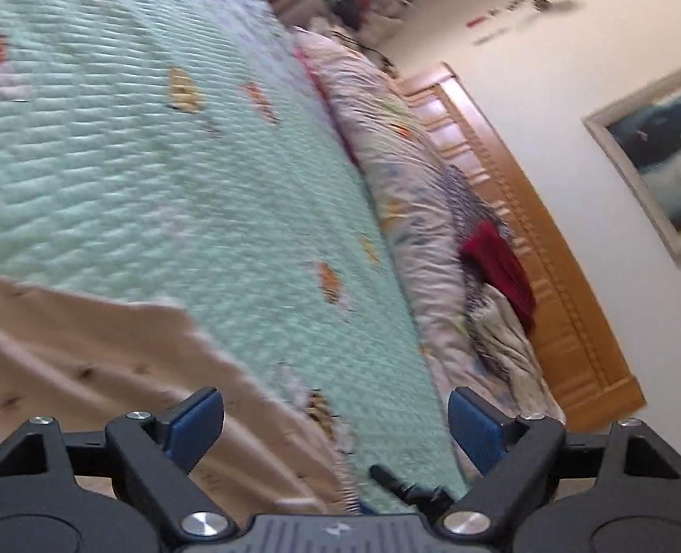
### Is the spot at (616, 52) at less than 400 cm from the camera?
yes

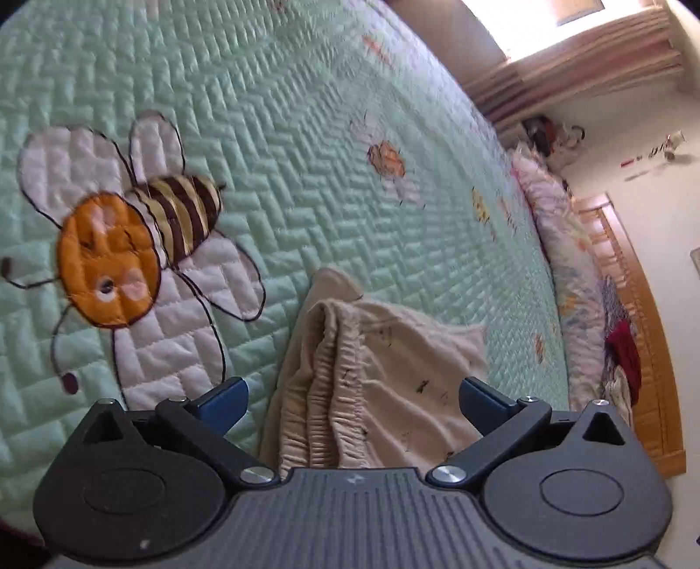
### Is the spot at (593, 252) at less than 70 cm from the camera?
no

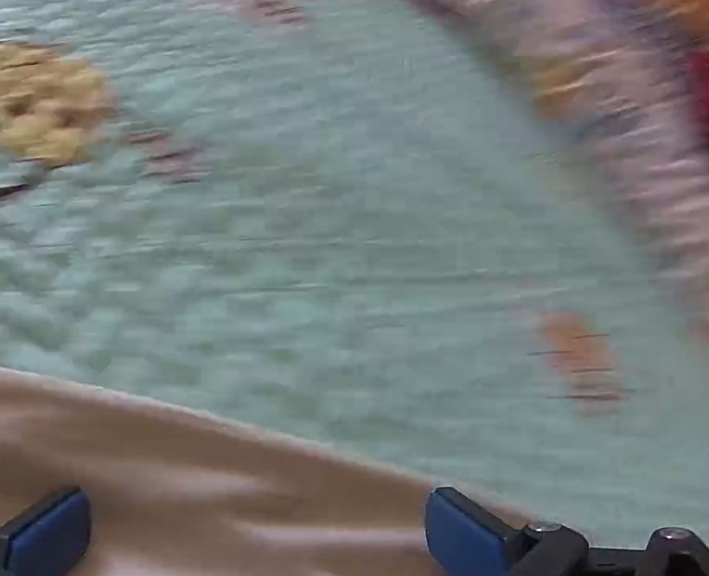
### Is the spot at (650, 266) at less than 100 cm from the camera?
yes

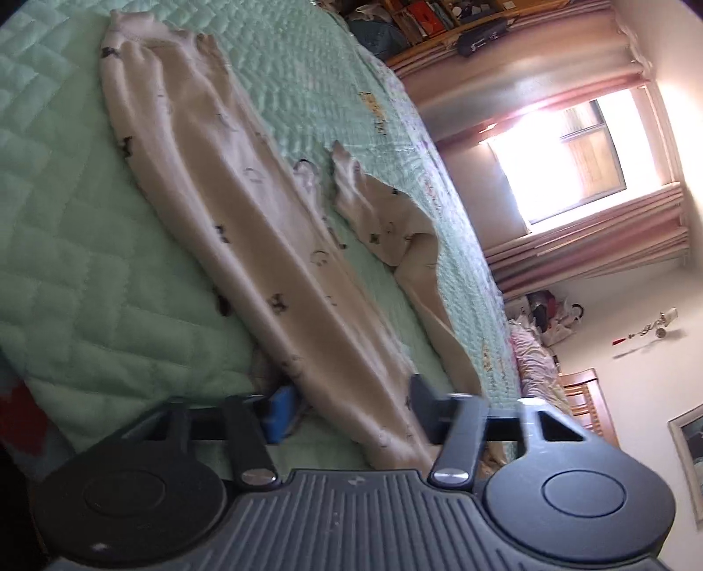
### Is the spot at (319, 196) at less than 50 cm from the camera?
yes

